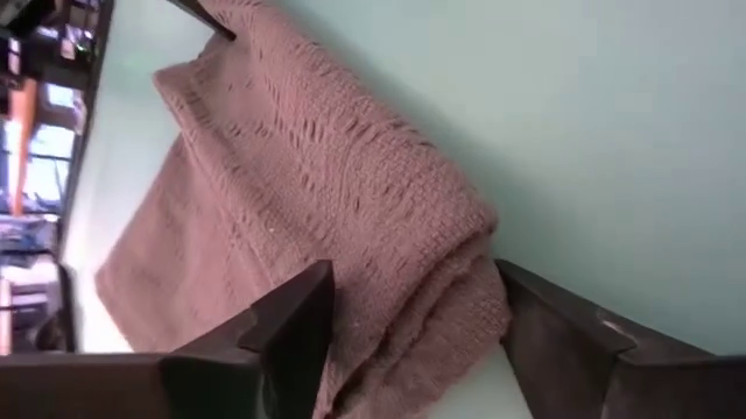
Q1. Distance, please: fingertips to the towel located at <304, 179>. Round it. Tell me briefly.
A1. Right now, the towel located at <304, 179> is 7 centimeters from the gripper tips.

